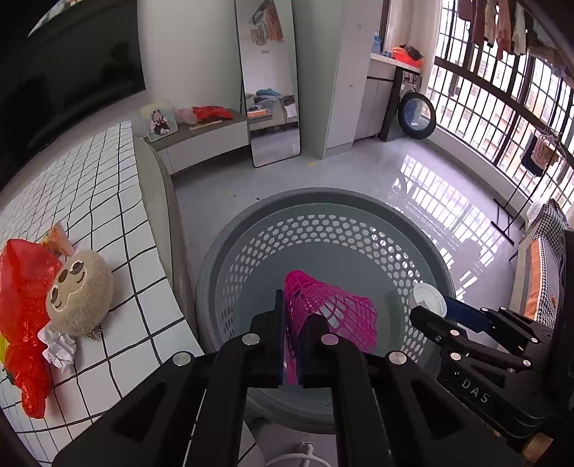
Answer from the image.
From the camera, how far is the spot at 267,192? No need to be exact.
The spot at 267,192 lies at roughly 1.36 metres from the camera.
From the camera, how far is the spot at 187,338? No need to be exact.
The spot at 187,338 lies at roughly 0.13 metres from the camera.
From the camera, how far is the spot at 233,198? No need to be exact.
The spot at 233,198 lies at roughly 1.31 metres from the camera.
